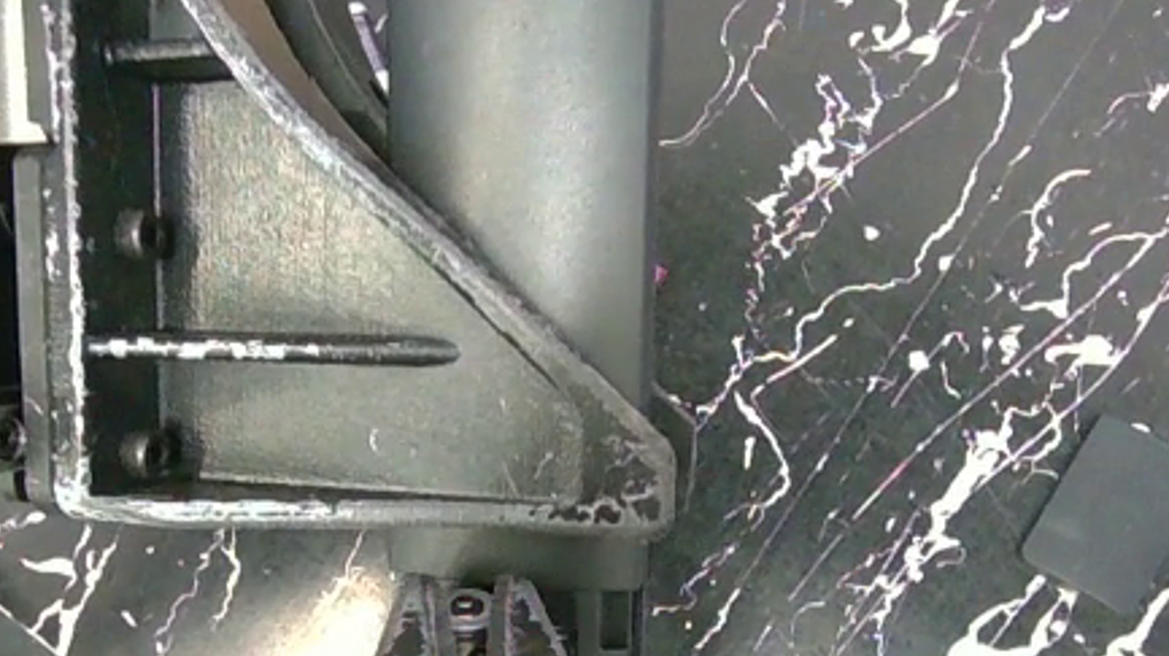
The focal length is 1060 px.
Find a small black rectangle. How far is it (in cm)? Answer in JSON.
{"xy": [1113, 516], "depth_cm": 33.5}
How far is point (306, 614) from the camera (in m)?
0.381
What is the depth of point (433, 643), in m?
0.120
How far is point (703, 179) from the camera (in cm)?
38.4
